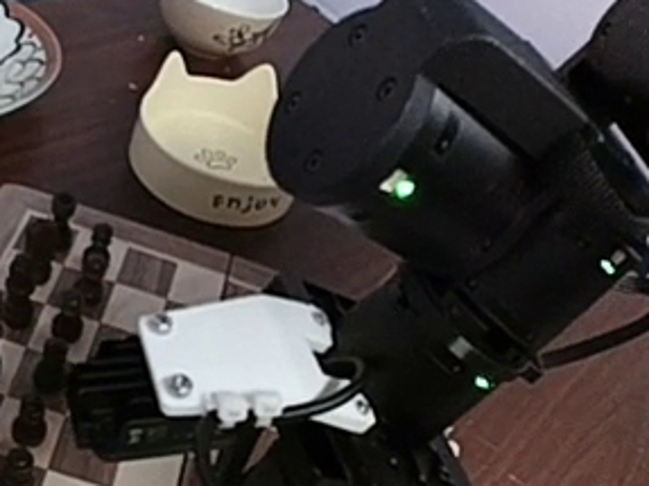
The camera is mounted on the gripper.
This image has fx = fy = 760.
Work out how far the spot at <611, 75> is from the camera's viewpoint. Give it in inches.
8.7 in.
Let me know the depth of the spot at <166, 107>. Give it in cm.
54.3 cm.
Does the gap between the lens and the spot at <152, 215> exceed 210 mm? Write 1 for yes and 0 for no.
1
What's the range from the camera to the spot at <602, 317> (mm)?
631 mm.
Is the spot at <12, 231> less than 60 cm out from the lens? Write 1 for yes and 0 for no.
1
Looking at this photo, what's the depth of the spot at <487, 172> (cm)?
19.8 cm.
